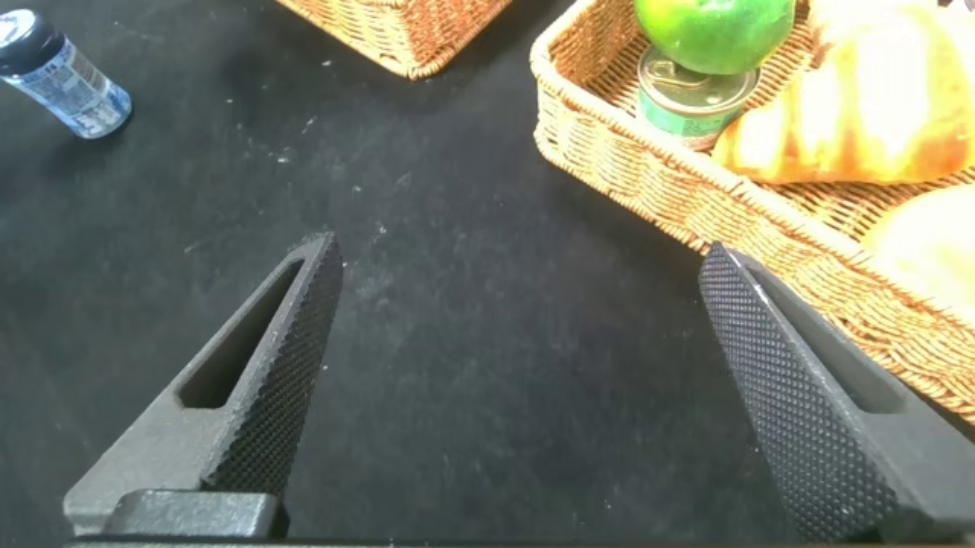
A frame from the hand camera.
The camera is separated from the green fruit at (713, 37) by 24.0 cm.
